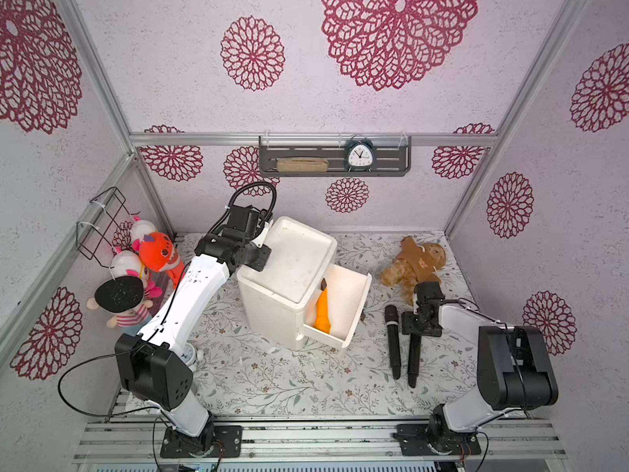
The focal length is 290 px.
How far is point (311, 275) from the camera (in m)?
0.800
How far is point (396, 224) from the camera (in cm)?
127.0
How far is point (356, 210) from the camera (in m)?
1.211
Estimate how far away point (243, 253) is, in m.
0.591
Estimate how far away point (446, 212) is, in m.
1.200
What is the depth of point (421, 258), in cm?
105.1
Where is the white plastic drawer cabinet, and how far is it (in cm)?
(275, 300), 73.7 cm
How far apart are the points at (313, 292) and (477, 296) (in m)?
0.721
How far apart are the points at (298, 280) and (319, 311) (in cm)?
14.5
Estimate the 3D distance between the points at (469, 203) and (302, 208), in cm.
64.6
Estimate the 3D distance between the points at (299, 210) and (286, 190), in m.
0.117
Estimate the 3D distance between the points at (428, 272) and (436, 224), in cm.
31.7
